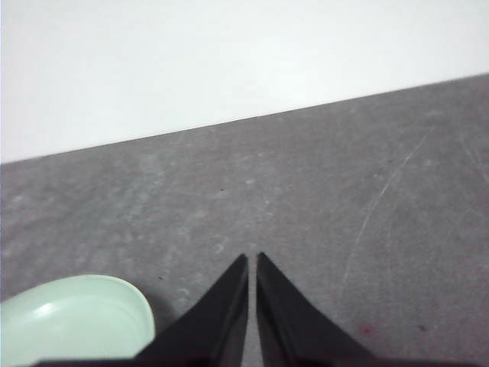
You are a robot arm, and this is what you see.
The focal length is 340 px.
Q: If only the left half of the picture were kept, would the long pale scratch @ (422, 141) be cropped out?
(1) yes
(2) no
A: 1
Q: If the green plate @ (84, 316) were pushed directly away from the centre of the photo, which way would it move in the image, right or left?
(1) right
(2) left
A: 2
